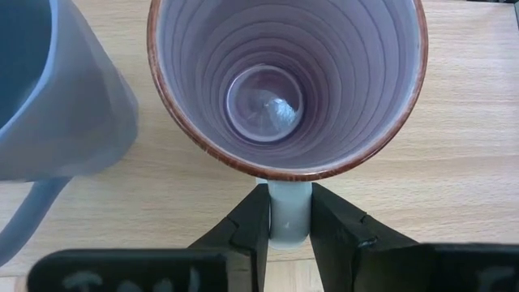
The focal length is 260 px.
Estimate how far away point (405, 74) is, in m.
0.08
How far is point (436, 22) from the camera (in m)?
0.21
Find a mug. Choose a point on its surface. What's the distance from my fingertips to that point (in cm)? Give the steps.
Where the fingertips would meet: pixel (285, 191), depth ≈ 10.9 cm
Mug: pixel (289, 76), depth ≈ 15.3 cm
Forward = object depth - fingertip depth = 15.3 - 10.9 = 4.4 cm
Right of the fingertips ≈ 0.6 cm
Down from the fingertips ≈ -6.0 cm
Distance = sqrt(forward^2 + right^2 + down^2) = sqrt(4.4^2 + 0.6^2 + (-6.0)^2) = 7.5 cm
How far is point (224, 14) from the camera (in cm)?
10.6
